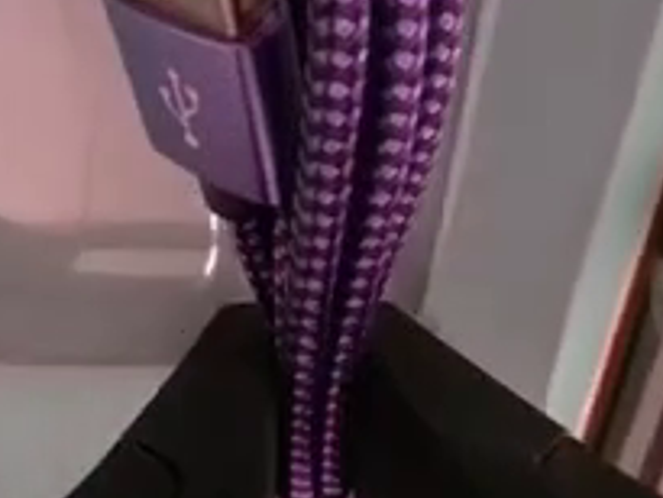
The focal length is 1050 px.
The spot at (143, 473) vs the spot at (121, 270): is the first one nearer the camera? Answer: Yes.
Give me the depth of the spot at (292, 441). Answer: 9.6 cm.
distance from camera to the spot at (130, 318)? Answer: 24.6 cm.
